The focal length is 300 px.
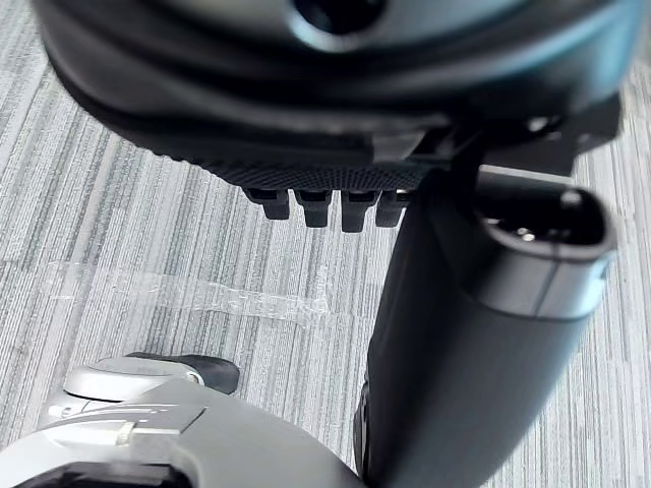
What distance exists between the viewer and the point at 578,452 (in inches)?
30.62

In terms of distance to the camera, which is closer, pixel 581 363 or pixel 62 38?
pixel 62 38

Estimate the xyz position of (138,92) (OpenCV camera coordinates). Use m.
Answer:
(-0.027, -0.023, 0.041)

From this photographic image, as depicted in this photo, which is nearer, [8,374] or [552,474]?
[8,374]

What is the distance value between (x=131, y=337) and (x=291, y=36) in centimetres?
60.7

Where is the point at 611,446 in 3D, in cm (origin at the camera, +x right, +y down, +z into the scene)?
(75.7, 51.9, 82.5)

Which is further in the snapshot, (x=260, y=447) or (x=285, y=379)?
(x=285, y=379)

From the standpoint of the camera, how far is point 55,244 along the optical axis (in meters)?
0.502

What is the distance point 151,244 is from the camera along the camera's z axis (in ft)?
1.797

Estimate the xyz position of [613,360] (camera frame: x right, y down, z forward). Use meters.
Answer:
(0.811, 0.296, 0.888)

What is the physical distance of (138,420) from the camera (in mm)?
131

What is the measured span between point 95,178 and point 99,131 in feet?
0.316

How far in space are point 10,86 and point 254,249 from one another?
0.529 m

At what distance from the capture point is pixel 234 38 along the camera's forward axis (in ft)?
0.124

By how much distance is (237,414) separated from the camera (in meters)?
0.093

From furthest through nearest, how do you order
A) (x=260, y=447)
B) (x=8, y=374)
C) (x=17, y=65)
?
(x=17, y=65) → (x=8, y=374) → (x=260, y=447)

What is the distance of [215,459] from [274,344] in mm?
523

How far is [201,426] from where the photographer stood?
9.3 centimetres

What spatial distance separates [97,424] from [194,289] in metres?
0.465

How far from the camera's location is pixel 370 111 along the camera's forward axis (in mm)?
43

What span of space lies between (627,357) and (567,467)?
0.409 metres

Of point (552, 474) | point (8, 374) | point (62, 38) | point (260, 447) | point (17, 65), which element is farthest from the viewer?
point (552, 474)

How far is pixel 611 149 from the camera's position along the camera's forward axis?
3.496 feet
